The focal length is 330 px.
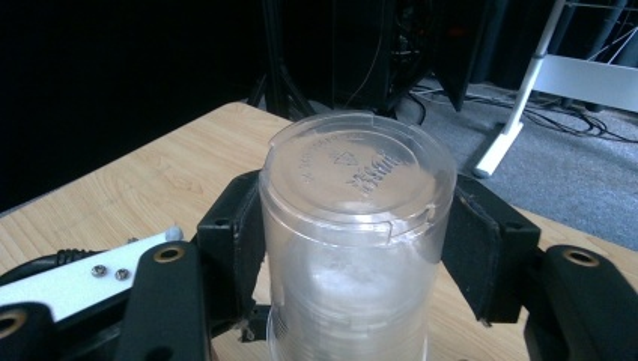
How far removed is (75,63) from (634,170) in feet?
6.92

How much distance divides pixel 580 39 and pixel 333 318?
2003mm

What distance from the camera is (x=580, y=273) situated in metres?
0.06

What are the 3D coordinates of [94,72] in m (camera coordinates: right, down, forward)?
(-0.720, -0.348, 1.042)

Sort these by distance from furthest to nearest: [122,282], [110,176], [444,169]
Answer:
[110,176], [122,282], [444,169]

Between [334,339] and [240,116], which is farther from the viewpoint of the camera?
[240,116]

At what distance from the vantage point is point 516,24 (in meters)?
1.72

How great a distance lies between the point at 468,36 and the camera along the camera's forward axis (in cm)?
140.2

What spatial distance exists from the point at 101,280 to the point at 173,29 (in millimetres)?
1283

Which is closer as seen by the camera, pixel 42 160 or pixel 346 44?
pixel 42 160

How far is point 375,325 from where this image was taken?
8.9 cm

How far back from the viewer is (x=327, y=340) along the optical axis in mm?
91

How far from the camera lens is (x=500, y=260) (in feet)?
0.24

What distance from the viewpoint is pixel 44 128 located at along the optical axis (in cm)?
101.2

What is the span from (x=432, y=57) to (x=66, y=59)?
1.72 metres

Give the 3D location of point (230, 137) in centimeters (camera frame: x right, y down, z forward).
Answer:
(-13.5, -6.8, 50.8)

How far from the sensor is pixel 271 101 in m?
1.56

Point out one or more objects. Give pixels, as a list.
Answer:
- clear cup [358,187]
